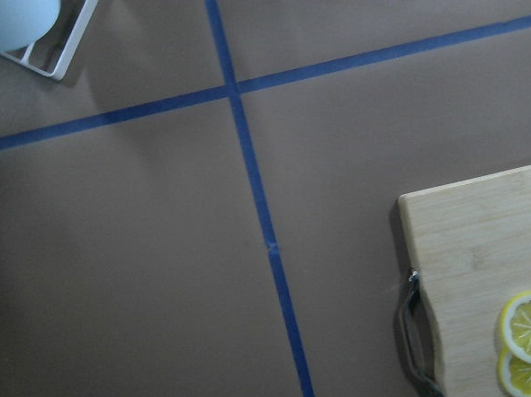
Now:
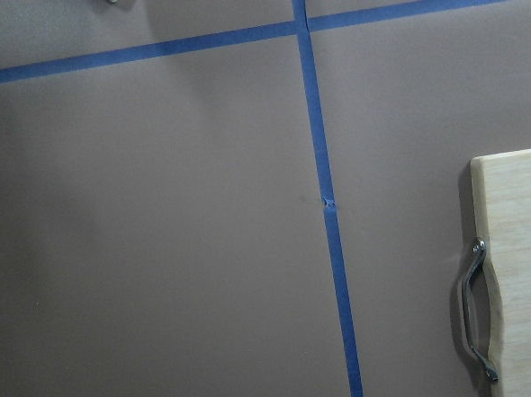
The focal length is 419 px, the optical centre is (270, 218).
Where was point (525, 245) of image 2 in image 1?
[454, 272]
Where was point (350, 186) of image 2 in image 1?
[290, 229]
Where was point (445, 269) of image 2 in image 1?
[386, 299]
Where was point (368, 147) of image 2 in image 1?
[303, 193]
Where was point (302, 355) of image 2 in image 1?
[260, 391]
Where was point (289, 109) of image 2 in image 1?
[227, 164]
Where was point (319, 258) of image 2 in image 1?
[268, 298]
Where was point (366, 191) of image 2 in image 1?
[305, 233]
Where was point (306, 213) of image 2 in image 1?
[251, 257]
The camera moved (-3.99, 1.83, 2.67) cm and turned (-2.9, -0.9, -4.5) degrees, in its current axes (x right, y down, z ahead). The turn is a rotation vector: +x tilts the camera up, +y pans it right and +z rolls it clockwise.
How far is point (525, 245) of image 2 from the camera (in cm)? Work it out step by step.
Same point in image 1: (454, 272)
Lens distortion: small
With the camera's turn undone = (454, 272) rotated by (2.9, 0.9, 4.5) degrees = (457, 265)
Parallax in x = 457 − 525 = -68 px
Pixels from centre = 457 − 270 = 187 px
Depth = (focal length × move right − pixels from centre × move ahead) / parallax = (419 × (-3.99) − 187 × 2.67) / (-68) = (-1671.81 − 499.29) / (-68) = -2171.1 / (-68) = 31.9 cm
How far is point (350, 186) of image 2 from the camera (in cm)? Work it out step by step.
Same point in image 1: (290, 229)
Lens distortion: small
With the camera's turn undone = (290, 229) rotated by (2.9, 0.9, 4.5) degrees = (297, 210)
Parallax in x = 297 − 350 = -53 px
Pixels from centre = 297 − 270 = 27 px
Depth = (focal length × move right − pixels from centre × move ahead) / parallax = (419 × (-3.99) − 27 × 2.67) / (-53) = (-1671.81 − 72.09) / (-53) = -1743.9 / (-53) = 32.9 cm
